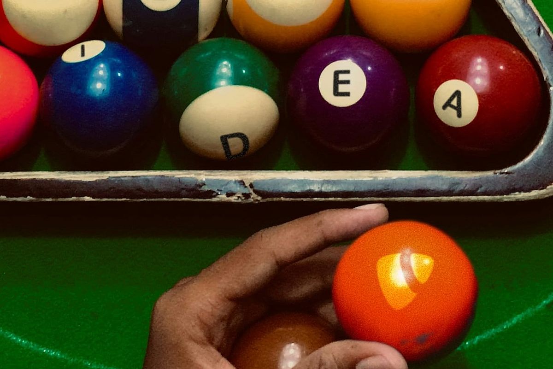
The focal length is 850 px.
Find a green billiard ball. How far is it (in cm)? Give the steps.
Position in the image: (223, 98)
Edge pixels: (209, 39), (238, 158)
Apparent size = sqrt((238 - 209)^2 + (158 - 39)^2) = 122 px
Physical size: about 5.8 cm
Depth = focal length * physical size / apparent size = 850 * 5.8 / 122 = 40.4 cm
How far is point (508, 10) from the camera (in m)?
0.406
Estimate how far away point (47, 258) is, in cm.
42.6
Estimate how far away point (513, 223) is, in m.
0.409
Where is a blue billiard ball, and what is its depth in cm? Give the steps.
Position in the image: (97, 97)
Edge pixels: (49, 125), (149, 68)
Apparent size = sqrt((149 - 49)^2 + (125 - 68)^2) = 115 px
Physical size: about 5.6 cm
Depth = focal length * physical size / apparent size = 850 * 5.6 / 115 = 41.4 cm
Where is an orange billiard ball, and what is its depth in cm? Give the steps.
Position in the image: (406, 289)
Edge pixels: (339, 261), (473, 317)
Apparent size = sqrt((473 - 339)^2 + (317 - 261)^2) = 145 px
Physical size: about 5.6 cm
Depth = focal length * physical size / apparent size = 850 * 5.6 / 145 = 32.8 cm
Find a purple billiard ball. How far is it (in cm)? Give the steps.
Position in the image: (347, 93)
Edge pixels: (287, 91), (408, 96)
Apparent size = sqrt((408 - 287)^2 + (96 - 91)^2) = 121 px
Physical size: about 5.7 cm
Depth = focal length * physical size / apparent size = 850 * 5.7 / 121 = 40.0 cm
